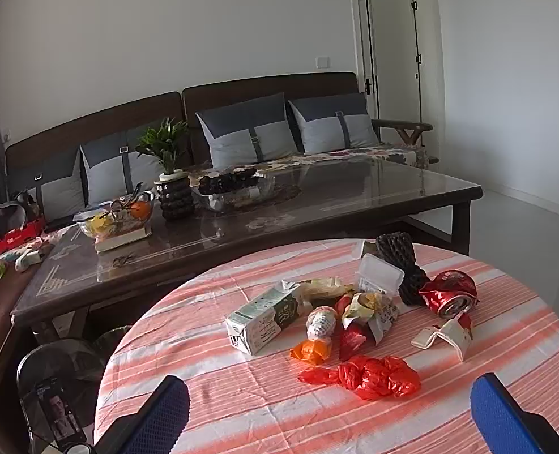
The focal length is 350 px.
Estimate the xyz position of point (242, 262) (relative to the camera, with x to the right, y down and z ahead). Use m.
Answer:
(-0.075, 0.072, 0.702)

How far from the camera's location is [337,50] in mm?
2460

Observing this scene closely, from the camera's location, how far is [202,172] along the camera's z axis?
2.075 metres

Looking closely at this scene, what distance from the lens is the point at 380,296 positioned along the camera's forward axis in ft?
1.387

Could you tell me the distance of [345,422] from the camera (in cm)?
29.6

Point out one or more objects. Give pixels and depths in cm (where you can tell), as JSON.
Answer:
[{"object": "black mesh sleeve", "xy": [399, 264]}, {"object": "sofa", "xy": [218, 133], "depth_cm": 210.8}, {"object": "crumpled red bag", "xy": [371, 377], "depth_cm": 31.4}, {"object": "milk carton", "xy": [263, 317], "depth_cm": 43.0}, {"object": "folded paper cup", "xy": [444, 334], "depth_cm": 35.3}, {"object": "crushed red can", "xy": [450, 292], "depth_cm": 40.8}]

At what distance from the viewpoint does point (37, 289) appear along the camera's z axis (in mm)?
684

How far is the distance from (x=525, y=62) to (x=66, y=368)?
306.1cm

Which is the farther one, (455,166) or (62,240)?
(455,166)

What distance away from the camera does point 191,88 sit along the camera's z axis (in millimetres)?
2146

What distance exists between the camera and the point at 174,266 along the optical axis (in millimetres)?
692

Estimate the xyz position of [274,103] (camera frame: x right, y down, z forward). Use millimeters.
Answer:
(-54, -840, 2253)

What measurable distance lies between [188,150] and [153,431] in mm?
2254

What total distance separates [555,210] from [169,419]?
2825mm

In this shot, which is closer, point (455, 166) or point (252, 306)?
point (252, 306)

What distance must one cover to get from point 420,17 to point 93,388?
362.3 cm

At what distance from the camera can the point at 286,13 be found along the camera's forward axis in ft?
7.404

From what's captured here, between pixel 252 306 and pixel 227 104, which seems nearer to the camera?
pixel 252 306
